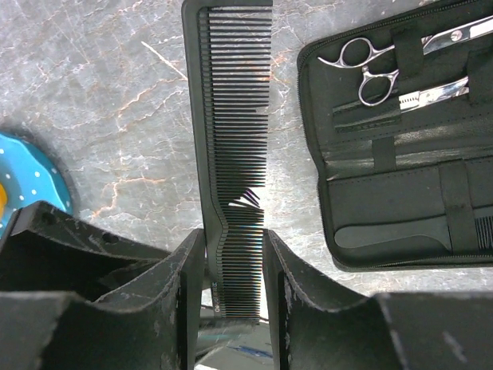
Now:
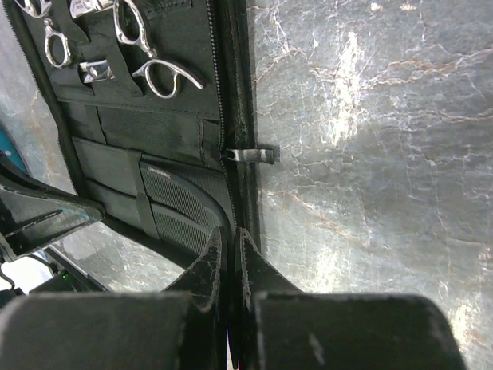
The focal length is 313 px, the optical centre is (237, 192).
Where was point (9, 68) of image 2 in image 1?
[97, 74]
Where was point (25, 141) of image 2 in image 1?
[85, 153]
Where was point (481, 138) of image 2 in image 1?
out of view
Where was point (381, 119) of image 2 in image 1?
out of view
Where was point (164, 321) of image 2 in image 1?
on the gripper
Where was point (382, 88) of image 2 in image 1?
out of view
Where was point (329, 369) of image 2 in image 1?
on the gripper
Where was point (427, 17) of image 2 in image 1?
out of view
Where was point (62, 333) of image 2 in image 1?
on the gripper
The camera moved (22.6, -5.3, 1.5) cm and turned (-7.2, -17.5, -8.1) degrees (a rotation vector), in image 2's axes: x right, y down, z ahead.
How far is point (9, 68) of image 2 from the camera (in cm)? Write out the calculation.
Same point in image 1: (97, 74)
Lens distortion: small
With the camera's turn undone = (97, 74) rotated by (7.2, 17.5, 8.1) degrees = (216, 26)
Shift in x = 216 − 9 = 207 px
Pixels from centre = 216 − 237 = -21 px
Depth = (focal length × move right − pixels from centre × move ahead) ÷ shift = (313 × 22.6 − (-21) × 1.5) ÷ 207 = (7073.8 − (-31.5)) ÷ 207 = 7105.3 ÷ 207 = 34.3 cm
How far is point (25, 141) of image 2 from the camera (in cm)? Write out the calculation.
Same point in image 1: (85, 153)
Lens distortion: small
With the camera's turn undone = (85, 153) rotated by (7.2, 17.5, 8.1) degrees = (197, 104)
Shift in x = 197 − 25 = 172 px
Pixels from centre = 197 − 237 = -40 px
Depth = (focal length × move right − pixels from centre × move ahead) ÷ shift = (313 × 22.6 − (-40) × 1.5) ÷ 172 = (7073.8 − (-60)) ÷ 172 = 7133.8 ÷ 172 = 41.5 cm
